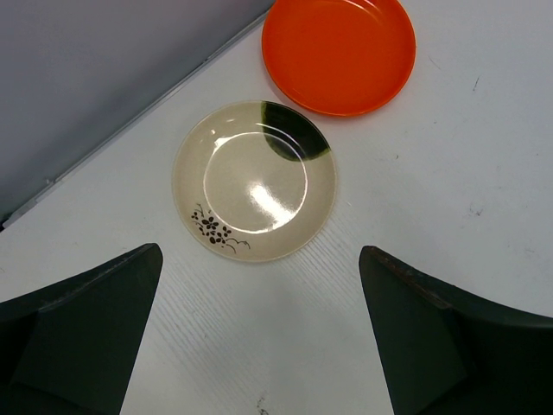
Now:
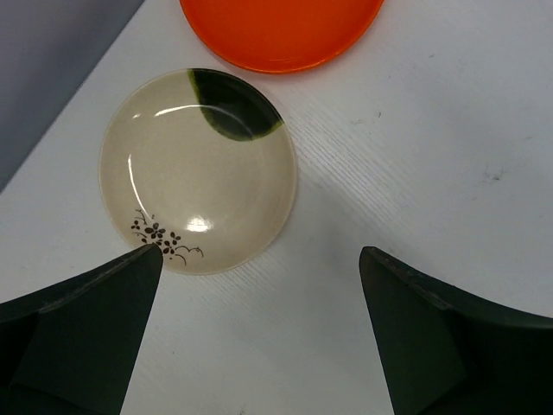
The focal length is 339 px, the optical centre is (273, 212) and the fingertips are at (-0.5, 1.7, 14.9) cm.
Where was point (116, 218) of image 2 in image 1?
[181, 207]
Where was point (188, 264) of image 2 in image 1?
[237, 253]
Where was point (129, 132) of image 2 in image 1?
[203, 141]
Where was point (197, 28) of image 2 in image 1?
[274, 73]
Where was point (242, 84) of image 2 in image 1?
[302, 118]
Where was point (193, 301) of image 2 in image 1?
[233, 288]
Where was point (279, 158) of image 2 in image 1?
[323, 177]
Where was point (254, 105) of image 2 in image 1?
[308, 135]
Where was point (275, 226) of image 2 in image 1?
[311, 231]
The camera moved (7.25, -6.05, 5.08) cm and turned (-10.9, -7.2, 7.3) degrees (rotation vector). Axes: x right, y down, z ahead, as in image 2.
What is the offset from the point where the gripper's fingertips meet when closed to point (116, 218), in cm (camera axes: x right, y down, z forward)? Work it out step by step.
In image 1: (181, 207)
Lens distortion: small
With the camera's turn undone = (181, 207) rotated by (10.9, 7.2, -7.3) degrees = (220, 152)
Disparity in x = 220 - 116 = 104 px
Pixels from centre = 220 - 273 = -53 px
Depth = (focal length × move right - pixels from centre × move ahead) / disparity = (339 × 7.25 - (-53) × 5.08) / 104 = (2457.75 - (-269.24)) / 104 = 2726.99 / 104 = 26.2 cm
Right of the camera = (x - centre x) × depth / focal length = (116 - 273) × 26.2 / 339 = -12.1 cm
Down from the camera = (y - centre y) × depth / focal length = (218 - 212) × 26.2 / 339 = 0.5 cm
From the fingertips = (right, down, depth) - fingertips = (-12.1, 0.5, 26.2) - (-0.5, 1.7, 14.9) = (-11.6, -1.2, 11.3) cm
Between the fingers? no
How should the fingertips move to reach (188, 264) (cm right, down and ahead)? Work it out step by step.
In image 1: (237, 253)
Lens distortion: small
With the camera's turn undone = (237, 253) rotated by (10.9, 7.2, -7.3) degrees = (281, 190)
Disparity in x = 281 - 188 = 93 px
Pixels from centre = 281 - 273 = 8 px
Depth = (focal length × move right - pixels from centre × move ahead) / disparity = (339 × 7.25 - 8 × 5.08) / 93 = (2457.75 - 40.64) / 93 = 2417.11 / 93 = 26.0 cm
Right of the camera = (x - centre x) × depth / focal length = (188 - 273) × 26.0 / 339 = -6.5 cm
Down from the camera = (y - centre y) × depth / focal length = (264 - 212) × 26.0 / 339 = 4.0 cm
From the fingertips = (right, down, depth) - fingertips = (-6.5, 4.0, 26.0) - (-0.5, 1.7, 14.9) = (-6.0, 2.3, 11.1) cm
Between the fingers? no
